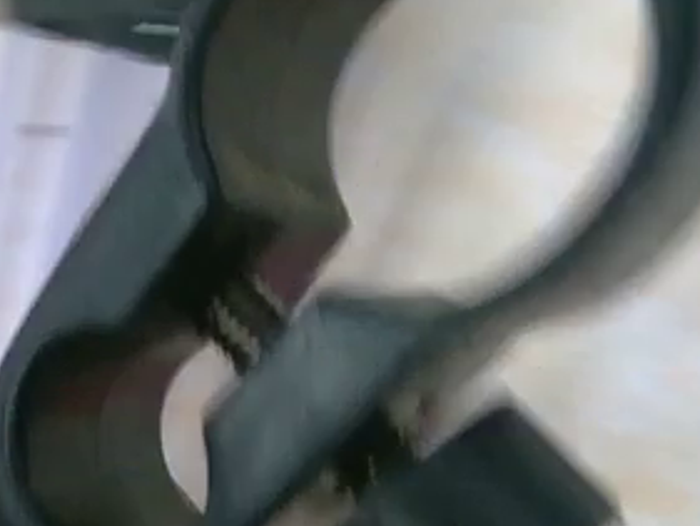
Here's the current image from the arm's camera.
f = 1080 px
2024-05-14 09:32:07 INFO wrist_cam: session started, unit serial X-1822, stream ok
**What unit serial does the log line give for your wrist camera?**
X-1822

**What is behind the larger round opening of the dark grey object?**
A pale, blurry surface

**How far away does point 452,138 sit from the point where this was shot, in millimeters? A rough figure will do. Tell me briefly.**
Estimated at 313 millimeters.

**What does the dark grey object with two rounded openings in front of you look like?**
A clamp or bracket

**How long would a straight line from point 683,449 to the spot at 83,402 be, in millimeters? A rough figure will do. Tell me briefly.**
About 225 millimeters, straight-line.

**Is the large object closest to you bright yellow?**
No, it is dark grey.

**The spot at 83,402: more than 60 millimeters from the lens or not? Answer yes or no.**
yes

